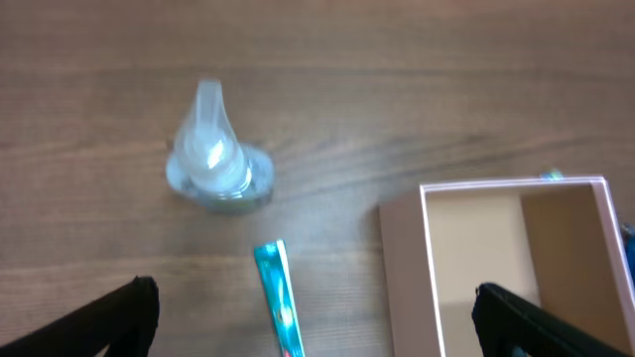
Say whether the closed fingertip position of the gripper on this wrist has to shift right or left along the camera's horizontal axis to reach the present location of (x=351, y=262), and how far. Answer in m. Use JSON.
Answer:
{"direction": "right", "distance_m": 0.036}

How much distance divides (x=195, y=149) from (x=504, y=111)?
0.399 metres

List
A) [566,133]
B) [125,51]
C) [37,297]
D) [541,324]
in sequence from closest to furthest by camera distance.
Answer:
[541,324] < [37,297] < [125,51] < [566,133]

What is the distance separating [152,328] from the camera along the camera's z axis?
9.2 centimetres

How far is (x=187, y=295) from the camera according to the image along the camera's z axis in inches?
12.45

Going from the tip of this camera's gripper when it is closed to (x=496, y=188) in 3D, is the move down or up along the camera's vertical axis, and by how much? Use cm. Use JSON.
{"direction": "up", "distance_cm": 2.6}

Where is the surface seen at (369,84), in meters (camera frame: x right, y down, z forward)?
(0.062, -0.118, 0.397)

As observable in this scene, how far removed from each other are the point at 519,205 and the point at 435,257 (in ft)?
0.426

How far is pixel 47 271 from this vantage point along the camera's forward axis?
30.2 centimetres

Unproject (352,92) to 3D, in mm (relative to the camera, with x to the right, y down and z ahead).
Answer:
(41, -106, 391)

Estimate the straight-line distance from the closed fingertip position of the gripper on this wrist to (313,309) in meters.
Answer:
0.257

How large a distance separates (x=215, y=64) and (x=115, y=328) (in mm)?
348

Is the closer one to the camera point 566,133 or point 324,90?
point 324,90

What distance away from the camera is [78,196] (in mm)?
319

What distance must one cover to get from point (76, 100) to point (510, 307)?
1.368 feet

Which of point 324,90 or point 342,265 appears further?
point 324,90

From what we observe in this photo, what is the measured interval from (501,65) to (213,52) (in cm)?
37.6

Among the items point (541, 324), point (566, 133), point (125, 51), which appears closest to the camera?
point (541, 324)

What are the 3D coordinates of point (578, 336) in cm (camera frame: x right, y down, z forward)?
(5.1, 3.1, 6.3)

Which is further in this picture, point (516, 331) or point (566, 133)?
point (566, 133)

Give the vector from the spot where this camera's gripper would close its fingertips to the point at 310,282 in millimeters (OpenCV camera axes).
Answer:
(-8, 73, 242)

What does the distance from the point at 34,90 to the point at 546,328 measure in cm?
45.4

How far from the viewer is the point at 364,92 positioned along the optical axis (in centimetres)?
39.4

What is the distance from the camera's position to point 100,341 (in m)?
0.071

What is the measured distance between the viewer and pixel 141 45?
1.190 ft

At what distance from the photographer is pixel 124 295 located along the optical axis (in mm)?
79

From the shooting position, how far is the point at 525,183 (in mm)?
289
